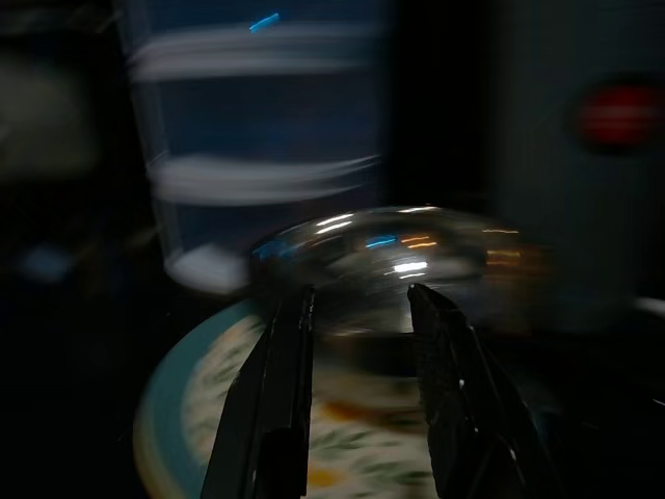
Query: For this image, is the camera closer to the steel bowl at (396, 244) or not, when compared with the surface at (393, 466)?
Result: Nope.
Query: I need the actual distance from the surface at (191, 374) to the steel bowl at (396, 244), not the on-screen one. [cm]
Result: About 15.6 centimetres.
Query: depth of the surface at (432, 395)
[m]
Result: About 0.085 metres.
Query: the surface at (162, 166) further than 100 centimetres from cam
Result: Nope.
